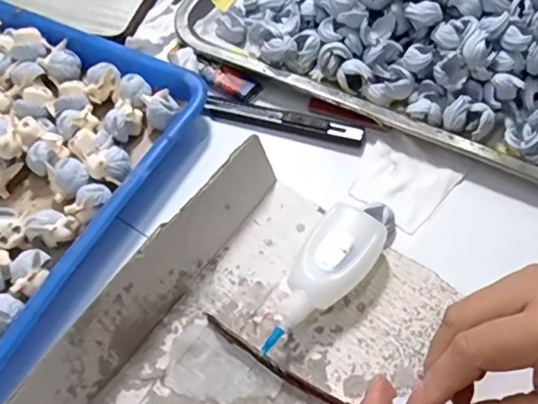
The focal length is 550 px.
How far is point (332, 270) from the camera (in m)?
0.32
